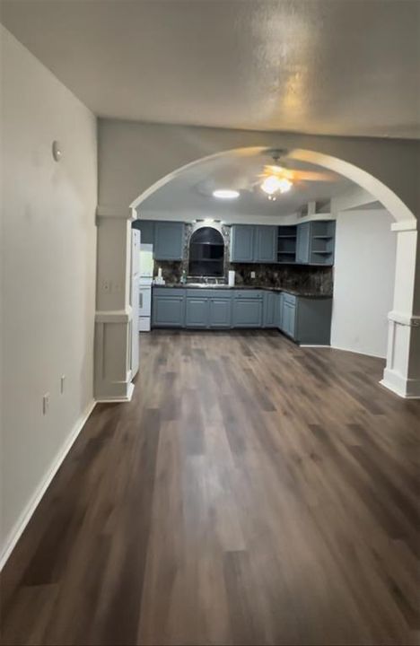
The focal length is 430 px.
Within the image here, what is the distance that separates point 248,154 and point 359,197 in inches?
99.3

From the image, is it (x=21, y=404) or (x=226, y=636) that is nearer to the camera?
(x=226, y=636)

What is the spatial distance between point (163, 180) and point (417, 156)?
240 centimetres

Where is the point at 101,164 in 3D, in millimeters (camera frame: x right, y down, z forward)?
(-947, -1387, 3738)

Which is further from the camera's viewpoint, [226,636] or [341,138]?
[341,138]

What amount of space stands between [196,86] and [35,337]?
190cm

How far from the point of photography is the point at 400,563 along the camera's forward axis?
6.32ft

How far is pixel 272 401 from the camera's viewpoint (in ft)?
13.7

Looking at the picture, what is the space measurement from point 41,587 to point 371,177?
404 centimetres

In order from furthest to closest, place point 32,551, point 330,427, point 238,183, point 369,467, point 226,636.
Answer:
point 238,183, point 330,427, point 369,467, point 32,551, point 226,636

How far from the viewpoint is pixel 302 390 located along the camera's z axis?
4.56 m

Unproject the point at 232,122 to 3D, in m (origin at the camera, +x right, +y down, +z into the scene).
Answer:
(0.19, -1.66, 3.54)

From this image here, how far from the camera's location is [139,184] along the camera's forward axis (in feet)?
12.4

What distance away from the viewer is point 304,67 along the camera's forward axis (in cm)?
245

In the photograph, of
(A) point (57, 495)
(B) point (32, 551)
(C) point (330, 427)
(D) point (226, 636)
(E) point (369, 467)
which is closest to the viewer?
(D) point (226, 636)

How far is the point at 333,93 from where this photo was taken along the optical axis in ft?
9.33

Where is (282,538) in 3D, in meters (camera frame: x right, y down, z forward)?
(0.35, 1.05, 2.08)

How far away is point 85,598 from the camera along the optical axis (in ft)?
5.50

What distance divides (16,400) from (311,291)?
6801 millimetres

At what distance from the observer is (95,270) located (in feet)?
12.5

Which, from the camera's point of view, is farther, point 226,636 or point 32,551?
point 32,551

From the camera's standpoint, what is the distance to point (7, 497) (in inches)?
77.4

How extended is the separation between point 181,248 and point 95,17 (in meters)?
6.28
